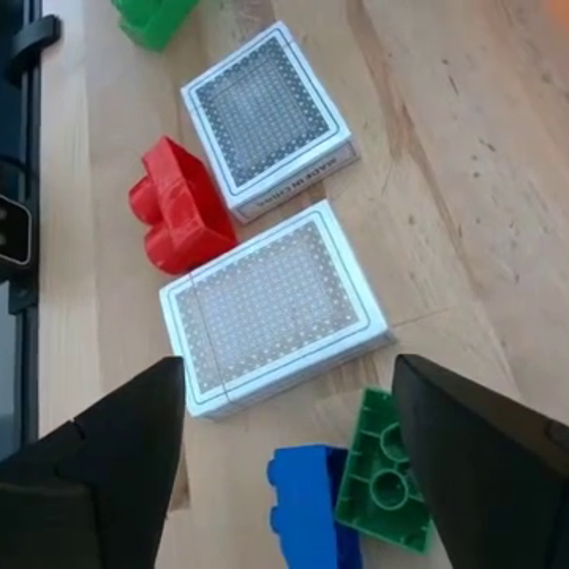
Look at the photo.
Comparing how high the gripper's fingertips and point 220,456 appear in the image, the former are higher.
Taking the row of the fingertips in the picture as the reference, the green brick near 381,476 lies below it.
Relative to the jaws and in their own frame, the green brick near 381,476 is 4 centimetres to the right, 6 centimetres down and 4 centimetres forward.
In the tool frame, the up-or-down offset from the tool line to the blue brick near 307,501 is 7 centimetres down.
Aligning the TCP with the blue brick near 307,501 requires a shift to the right.
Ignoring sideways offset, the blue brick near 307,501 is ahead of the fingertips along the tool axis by 4 centimetres.
